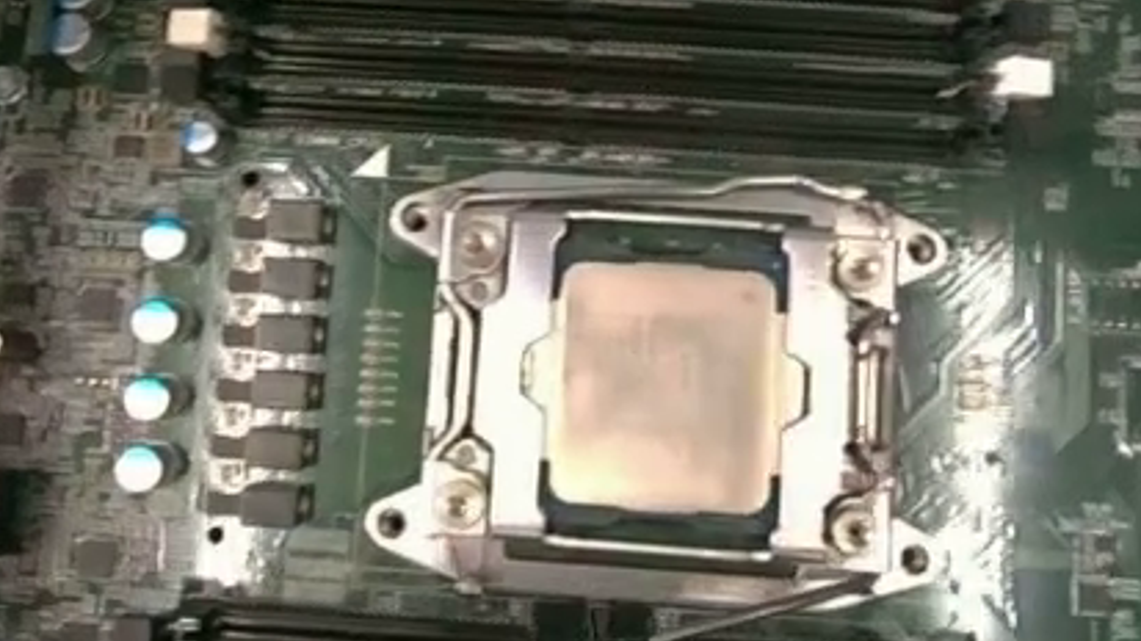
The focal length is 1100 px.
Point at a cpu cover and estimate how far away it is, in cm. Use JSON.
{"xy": [476, 388], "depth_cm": 19.6}
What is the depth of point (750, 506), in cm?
19.0
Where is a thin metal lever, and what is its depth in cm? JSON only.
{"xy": [810, 598], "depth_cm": 19.2}
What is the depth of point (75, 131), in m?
0.209
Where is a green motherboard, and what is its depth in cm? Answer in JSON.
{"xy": [1081, 388], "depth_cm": 19.9}
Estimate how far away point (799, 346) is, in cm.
19.4
